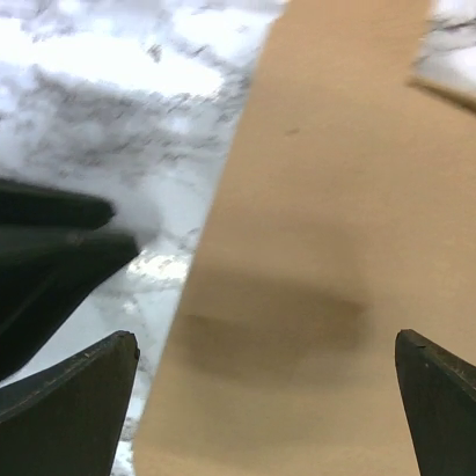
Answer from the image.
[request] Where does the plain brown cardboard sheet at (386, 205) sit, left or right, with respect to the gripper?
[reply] Right.
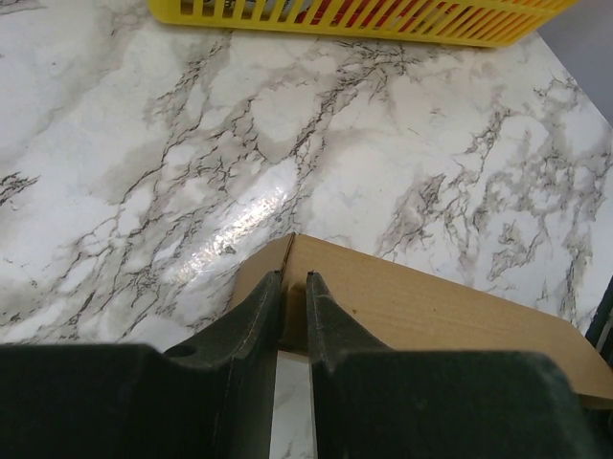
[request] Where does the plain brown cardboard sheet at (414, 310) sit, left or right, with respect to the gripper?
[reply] Right.
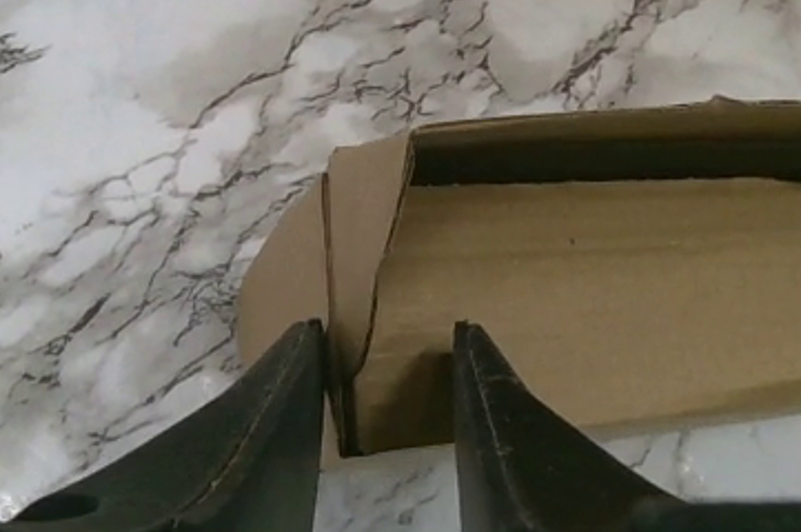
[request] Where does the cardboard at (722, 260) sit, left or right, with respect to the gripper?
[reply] Right.
